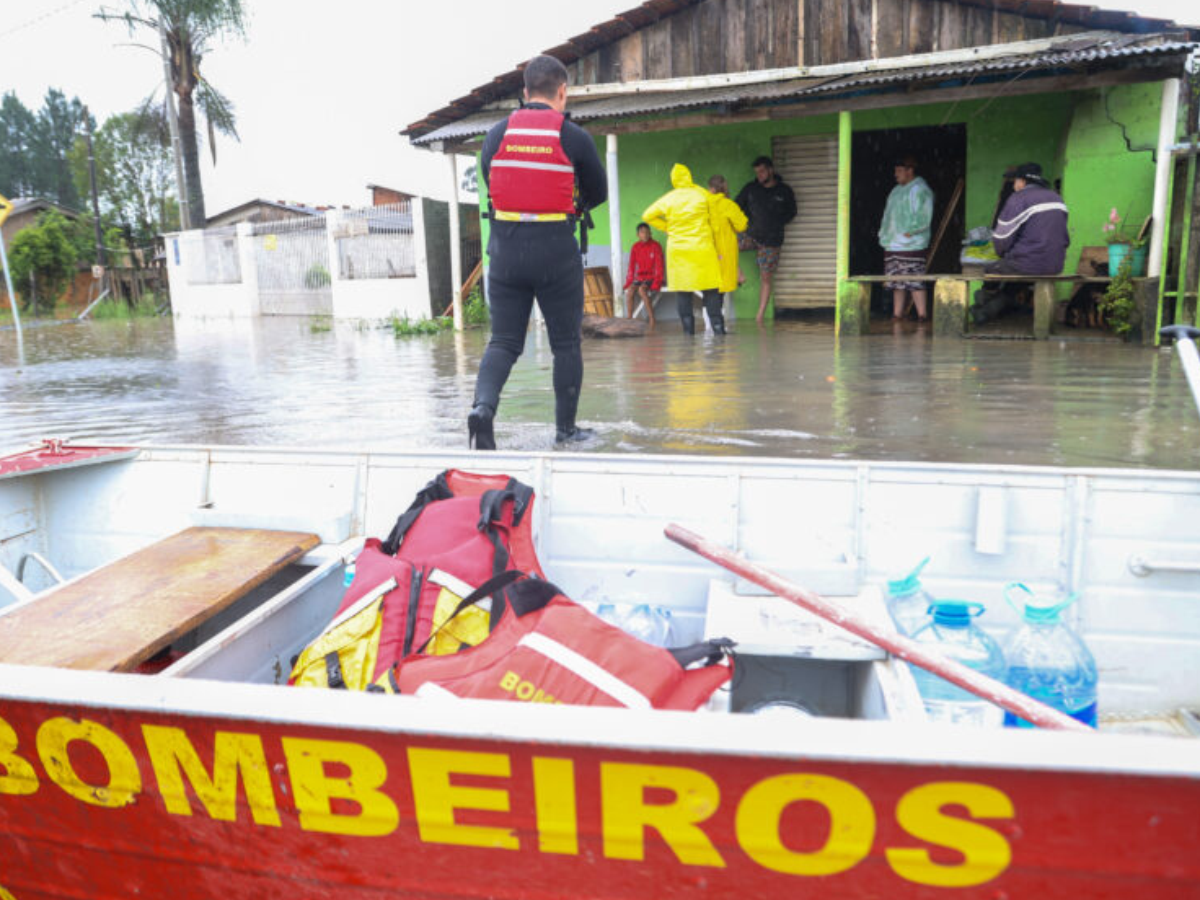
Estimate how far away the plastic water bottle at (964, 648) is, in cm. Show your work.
Opposite edges: (957, 599), (957, 723)
Actual size ~ 32.9 cm
Size in the image = 723 - 599 = 124 px
Focal length ~ 930 px
Distance = focal length * actual size / size in the image = 930 * 32.9 / 124 = 246.8 cm
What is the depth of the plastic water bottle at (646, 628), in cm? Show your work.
Opposite edges: (620, 617), (673, 631)
Actual size ~ 16.6 cm
Size in the image = sqrt((673 - 620)**2 + (631 - 617)**2) = 55 px
Distance = focal length * actual size / size in the image = 930 * 16.6 / 55 = 280.7 cm
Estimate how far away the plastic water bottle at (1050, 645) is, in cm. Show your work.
Opposite edges: (1009, 584), (1097, 727)
Actual size ~ 41.9 cm
Size in the image = sqrt((1097 - 1009)**2 + (727 - 584)**2) = 168 px
Distance = focal length * actual size / size in the image = 930 * 41.9 / 168 = 231.9 cm
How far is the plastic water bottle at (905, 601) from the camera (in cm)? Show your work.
Opposite edges: (927, 556), (910, 636)
Actual size ~ 23.7 cm
Size in the image = sqrt((927 - 910)**2 + (636 - 556)**2) = 82 px
Distance = focal length * actual size / size in the image = 930 * 23.7 / 82 = 268.8 cm
